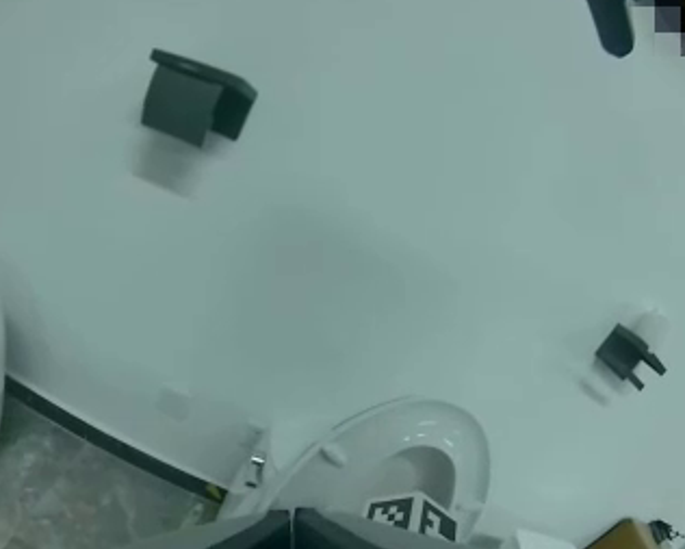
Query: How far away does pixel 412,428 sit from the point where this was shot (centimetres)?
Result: 43.2 cm from the camera.
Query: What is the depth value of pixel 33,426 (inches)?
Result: That's 27.2 in.
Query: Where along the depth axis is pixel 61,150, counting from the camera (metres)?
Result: The camera is 0.588 m from pixel 61,150.
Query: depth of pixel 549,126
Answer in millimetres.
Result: Looks like 630 mm.
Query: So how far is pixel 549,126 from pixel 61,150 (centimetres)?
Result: It comes to 103.7 cm.
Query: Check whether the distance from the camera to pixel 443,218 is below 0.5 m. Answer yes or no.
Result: no
